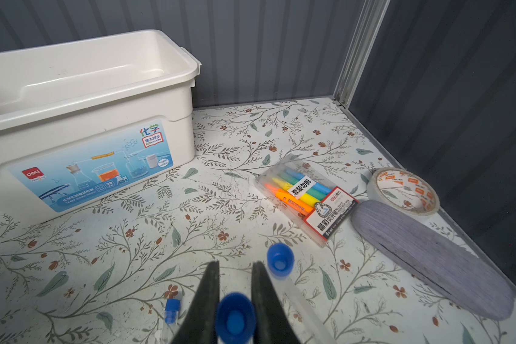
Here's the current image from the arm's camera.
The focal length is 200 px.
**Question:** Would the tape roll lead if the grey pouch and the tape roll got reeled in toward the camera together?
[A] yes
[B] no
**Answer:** [B]

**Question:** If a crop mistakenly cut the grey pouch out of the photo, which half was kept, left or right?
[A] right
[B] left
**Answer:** [B]

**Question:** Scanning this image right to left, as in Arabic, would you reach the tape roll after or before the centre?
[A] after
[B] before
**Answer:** [B]

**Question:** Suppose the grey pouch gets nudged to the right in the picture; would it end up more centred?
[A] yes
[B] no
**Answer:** [B]

